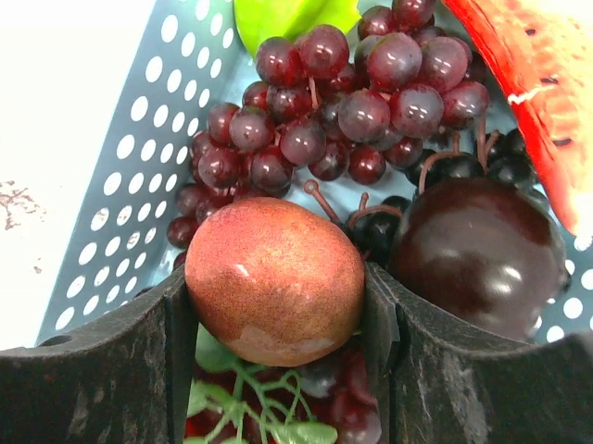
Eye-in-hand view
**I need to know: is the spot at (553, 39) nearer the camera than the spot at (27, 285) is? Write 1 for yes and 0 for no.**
1

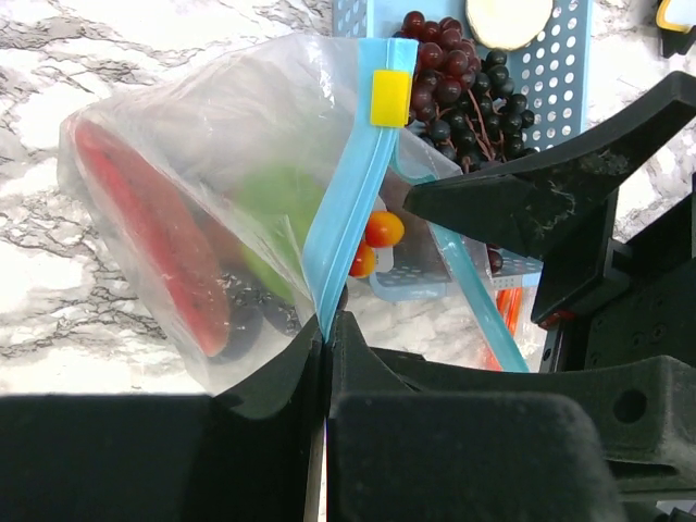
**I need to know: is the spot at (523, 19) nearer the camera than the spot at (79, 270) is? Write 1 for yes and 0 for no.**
0

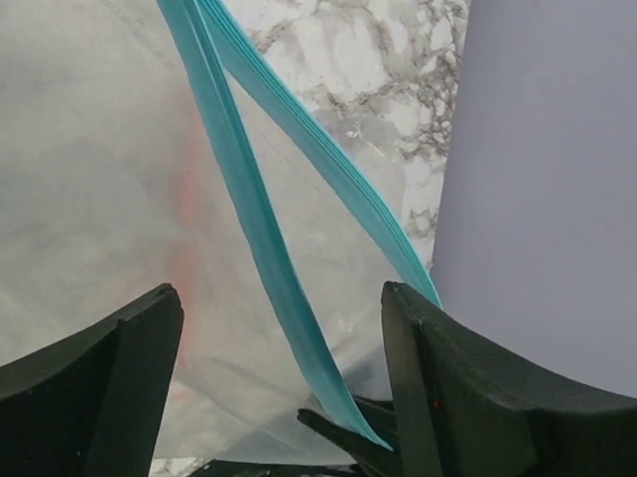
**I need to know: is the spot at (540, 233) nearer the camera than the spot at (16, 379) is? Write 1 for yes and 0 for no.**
0

